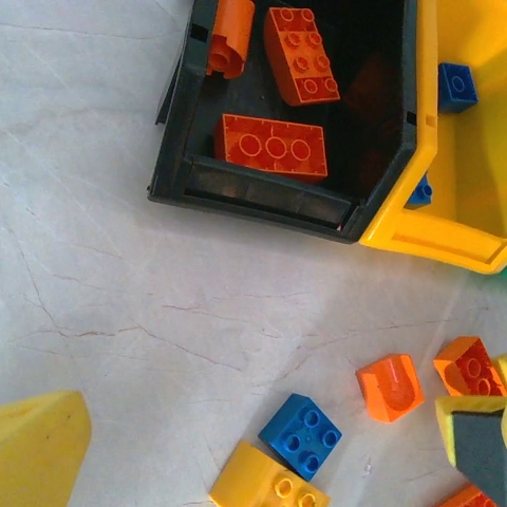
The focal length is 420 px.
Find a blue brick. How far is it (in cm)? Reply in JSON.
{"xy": [300, 435], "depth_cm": 22.1}
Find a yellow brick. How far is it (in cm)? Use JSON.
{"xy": [267, 485], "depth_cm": 20.7}
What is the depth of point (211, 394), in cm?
22.2
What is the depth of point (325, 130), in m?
0.27
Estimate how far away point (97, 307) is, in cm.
20.4
